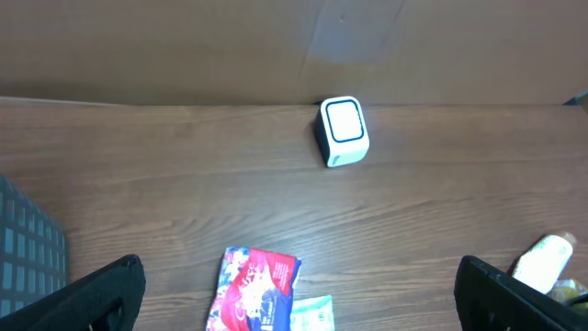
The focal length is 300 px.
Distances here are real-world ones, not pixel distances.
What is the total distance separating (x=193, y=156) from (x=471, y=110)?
0.720 metres

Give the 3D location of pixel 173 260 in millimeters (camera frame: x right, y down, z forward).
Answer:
(-209, 160, 505)

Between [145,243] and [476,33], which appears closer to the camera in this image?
[145,243]

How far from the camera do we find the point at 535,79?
29.25 inches

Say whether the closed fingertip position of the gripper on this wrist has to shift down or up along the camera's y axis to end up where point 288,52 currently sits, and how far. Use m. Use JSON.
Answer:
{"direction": "up", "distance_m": 0.251}

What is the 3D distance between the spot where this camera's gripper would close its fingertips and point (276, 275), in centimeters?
38.9

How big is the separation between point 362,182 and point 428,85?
297 mm

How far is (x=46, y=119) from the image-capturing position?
1.898 feet

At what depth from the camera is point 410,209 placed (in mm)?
629

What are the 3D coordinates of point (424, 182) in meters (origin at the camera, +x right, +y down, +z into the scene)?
(0.288, 0.036, 0.666)

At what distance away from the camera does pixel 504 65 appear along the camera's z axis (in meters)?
0.680

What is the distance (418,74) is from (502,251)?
16.55 inches

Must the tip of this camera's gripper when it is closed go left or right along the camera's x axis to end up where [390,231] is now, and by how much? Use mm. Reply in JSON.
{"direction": "right", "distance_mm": 190}

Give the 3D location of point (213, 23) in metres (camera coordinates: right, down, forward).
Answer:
(-0.137, -0.238, 0.493)

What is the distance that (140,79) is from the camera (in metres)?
0.584

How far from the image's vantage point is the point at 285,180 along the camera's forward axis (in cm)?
60.9

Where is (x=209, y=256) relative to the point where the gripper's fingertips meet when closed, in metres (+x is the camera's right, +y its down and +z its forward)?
(-0.149, 0.122, 0.423)

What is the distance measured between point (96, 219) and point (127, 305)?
533mm

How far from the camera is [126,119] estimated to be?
609mm

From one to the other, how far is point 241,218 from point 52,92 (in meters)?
0.456

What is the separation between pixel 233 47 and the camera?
1.776 ft

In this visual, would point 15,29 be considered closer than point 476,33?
Yes

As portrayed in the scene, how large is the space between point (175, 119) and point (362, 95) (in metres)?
0.427

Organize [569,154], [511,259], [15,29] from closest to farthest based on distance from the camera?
1. [15,29]
2. [511,259]
3. [569,154]

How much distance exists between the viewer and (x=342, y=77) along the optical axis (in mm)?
648

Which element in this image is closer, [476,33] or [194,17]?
[194,17]

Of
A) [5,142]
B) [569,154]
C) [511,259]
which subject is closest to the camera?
[5,142]
